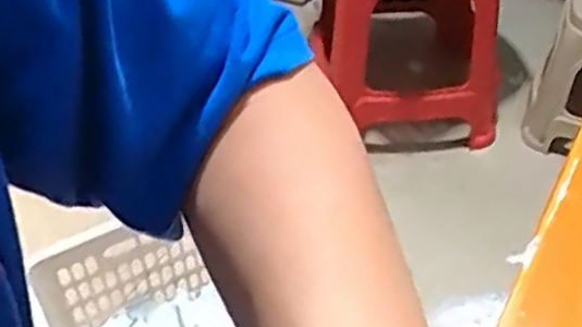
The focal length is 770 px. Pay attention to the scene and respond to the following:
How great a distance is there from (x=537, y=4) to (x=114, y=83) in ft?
4.896

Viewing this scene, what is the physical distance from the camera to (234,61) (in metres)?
0.266

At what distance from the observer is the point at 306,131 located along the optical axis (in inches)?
10.77

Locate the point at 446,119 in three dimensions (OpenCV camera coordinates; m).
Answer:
(0.271, -0.077, 1.319)

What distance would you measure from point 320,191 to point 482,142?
1251 mm

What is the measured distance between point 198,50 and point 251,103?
0.089ft

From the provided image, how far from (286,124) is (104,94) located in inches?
2.51

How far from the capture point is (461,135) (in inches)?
56.31

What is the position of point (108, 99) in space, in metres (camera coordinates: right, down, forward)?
(-0.058, -0.021, 0.247)

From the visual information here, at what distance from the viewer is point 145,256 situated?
1.094 m

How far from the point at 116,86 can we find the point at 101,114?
12mm

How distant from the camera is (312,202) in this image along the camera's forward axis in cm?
24.9

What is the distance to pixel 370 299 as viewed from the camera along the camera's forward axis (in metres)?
0.220

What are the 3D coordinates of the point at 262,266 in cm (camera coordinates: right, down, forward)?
(-0.9, 3.1, 23.7)

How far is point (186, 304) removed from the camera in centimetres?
112.7

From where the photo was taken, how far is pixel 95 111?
0.817 feet

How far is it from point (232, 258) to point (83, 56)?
80 mm

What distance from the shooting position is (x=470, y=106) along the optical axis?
4.491ft
